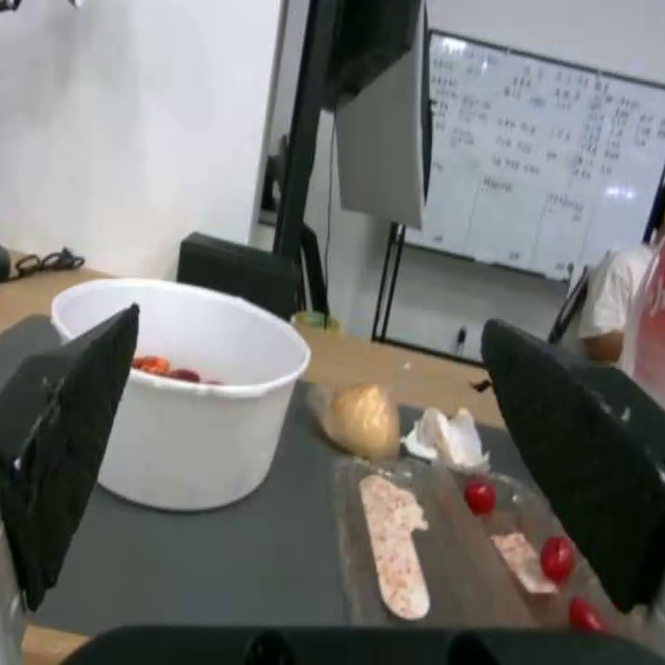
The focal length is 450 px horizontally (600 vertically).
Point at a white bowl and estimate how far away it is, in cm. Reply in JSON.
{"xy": [187, 396], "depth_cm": 30.4}
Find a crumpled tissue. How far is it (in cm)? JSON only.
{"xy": [444, 438], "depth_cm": 51.6}
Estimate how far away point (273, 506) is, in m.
0.38
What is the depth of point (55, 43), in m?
0.82
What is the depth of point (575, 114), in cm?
273.6
